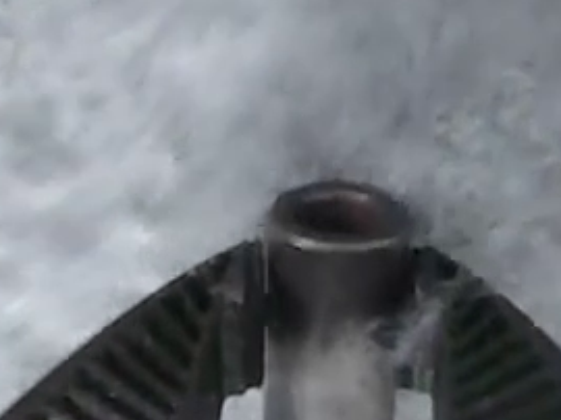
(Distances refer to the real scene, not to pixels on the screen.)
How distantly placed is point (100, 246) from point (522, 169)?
0.058 m

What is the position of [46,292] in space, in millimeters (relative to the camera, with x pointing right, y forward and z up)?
(-32, 134, -11)

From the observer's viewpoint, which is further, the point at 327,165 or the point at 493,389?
the point at 327,165

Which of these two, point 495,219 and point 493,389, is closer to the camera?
point 493,389

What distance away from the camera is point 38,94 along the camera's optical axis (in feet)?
0.399

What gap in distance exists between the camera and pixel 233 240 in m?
0.129

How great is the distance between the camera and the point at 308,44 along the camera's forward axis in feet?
0.380

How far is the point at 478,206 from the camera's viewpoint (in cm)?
12.4

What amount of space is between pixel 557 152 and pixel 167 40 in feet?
0.171

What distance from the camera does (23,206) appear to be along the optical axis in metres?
0.129

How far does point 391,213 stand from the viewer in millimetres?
119

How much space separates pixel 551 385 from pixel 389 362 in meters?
0.022

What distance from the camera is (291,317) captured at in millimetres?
114

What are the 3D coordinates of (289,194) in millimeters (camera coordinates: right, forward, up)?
(1, 120, 2)

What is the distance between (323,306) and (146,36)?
0.040 meters

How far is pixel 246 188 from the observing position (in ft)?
0.411

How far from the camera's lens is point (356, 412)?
0.119 m

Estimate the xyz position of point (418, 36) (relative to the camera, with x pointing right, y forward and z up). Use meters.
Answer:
(0.017, 0.114, 0.021)

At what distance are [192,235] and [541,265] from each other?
48mm

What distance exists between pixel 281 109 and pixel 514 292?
0.041 metres
